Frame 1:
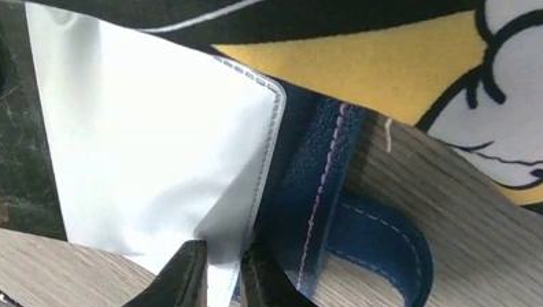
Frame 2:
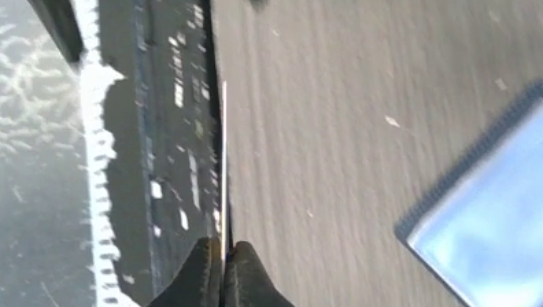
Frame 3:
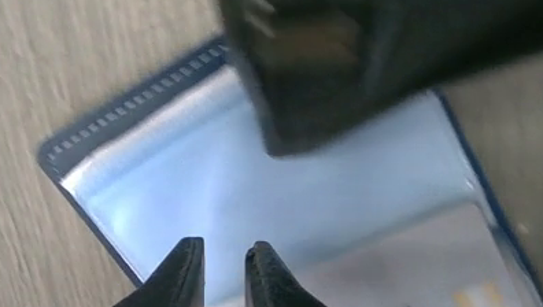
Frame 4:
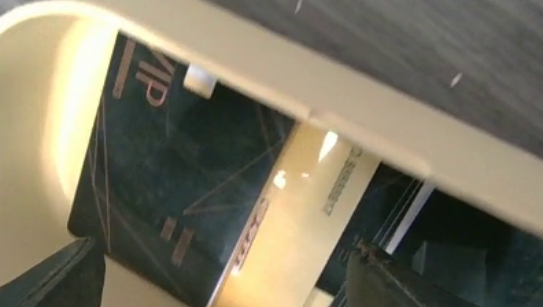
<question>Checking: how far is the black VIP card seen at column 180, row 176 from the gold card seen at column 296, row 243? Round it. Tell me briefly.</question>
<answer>Approximately 4 cm.</answer>
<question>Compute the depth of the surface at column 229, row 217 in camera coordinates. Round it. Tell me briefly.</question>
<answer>17 cm from the camera.</answer>
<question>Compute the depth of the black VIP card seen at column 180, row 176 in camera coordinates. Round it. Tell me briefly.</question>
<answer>Estimated at 17 cm.</answer>
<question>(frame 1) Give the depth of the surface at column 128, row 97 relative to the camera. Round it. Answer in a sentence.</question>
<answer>It's about 12 cm away.</answer>
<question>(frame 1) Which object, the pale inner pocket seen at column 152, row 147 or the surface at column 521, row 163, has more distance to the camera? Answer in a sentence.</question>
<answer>The pale inner pocket seen at column 152, row 147 is farther.</answer>
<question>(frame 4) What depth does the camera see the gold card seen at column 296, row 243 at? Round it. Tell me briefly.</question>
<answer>Estimated at 17 cm.</answer>
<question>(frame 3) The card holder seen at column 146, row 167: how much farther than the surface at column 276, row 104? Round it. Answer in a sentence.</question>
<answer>Depth difference is 4 cm.</answer>
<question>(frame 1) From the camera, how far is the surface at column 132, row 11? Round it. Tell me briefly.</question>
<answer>About 7 cm.</answer>
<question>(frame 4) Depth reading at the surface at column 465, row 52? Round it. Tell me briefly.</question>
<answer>Somewhere near 14 cm.</answer>
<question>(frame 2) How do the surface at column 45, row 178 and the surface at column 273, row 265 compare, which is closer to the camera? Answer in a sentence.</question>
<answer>It's the surface at column 273, row 265.</answer>
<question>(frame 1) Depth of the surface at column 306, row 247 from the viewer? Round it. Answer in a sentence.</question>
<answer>I'd estimate 13 cm.</answer>
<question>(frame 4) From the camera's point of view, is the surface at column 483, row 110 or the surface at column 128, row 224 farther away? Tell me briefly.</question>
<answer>the surface at column 128, row 224</answer>
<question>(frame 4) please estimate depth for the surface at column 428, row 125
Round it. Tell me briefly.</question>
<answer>14 cm or so.</answer>
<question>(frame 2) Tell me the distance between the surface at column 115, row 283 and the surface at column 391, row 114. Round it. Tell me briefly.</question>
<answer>Somewhere around 24 cm.</answer>
